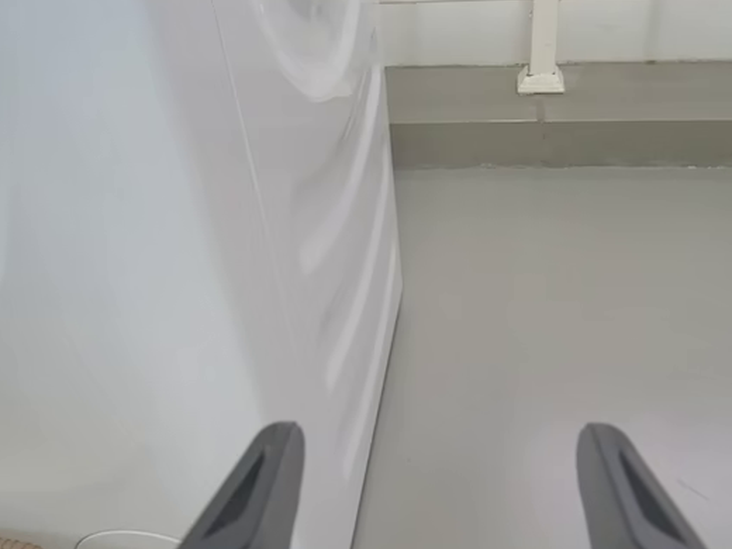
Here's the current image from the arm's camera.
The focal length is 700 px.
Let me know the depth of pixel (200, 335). Pixel (200, 335) sits about 32.3 centimetres away.
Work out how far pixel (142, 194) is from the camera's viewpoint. About 28.6 centimetres from the camera.
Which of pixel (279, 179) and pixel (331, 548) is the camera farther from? Pixel (331, 548), it's more distant.
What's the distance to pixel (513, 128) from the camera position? About 109.1 centimetres from the camera.
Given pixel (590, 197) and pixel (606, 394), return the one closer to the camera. pixel (606, 394)
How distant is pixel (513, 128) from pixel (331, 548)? ~78.8 centimetres
